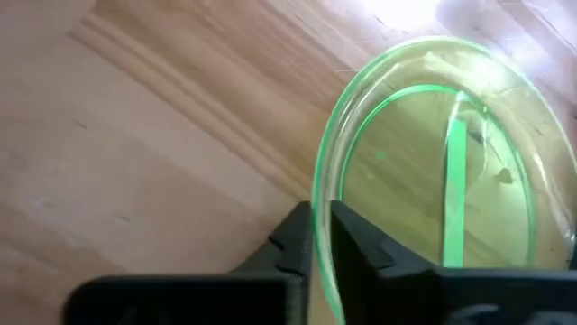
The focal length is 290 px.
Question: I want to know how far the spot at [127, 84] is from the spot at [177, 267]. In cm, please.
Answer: about 6.6 cm

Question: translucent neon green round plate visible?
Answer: yes

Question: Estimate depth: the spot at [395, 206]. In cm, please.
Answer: about 13.2 cm

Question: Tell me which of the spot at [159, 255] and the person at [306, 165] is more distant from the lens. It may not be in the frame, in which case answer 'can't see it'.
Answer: can't see it

